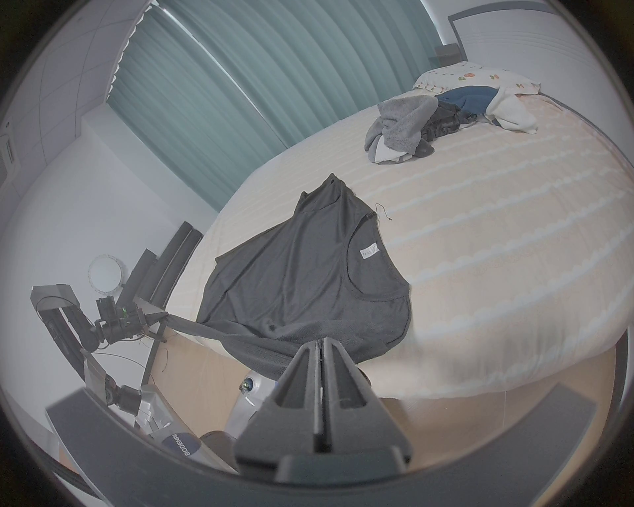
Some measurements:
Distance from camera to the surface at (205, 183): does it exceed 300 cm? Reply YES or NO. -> NO.
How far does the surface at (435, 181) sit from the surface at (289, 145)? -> The Euclidean distance from the surface at (289, 145) to the surface at (435, 181) measures 165.5 cm.
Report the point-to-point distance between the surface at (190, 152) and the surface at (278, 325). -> The distance separating the surface at (190, 152) and the surface at (278, 325) is roughly 247.8 cm.
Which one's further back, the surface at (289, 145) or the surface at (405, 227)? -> Of the surface at (289, 145) and the surface at (405, 227), the camera is farther from the surface at (289, 145).
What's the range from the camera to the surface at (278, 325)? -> The camera depth at the surface at (278, 325) is 29.7 cm.
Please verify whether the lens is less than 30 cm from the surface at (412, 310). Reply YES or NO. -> YES.
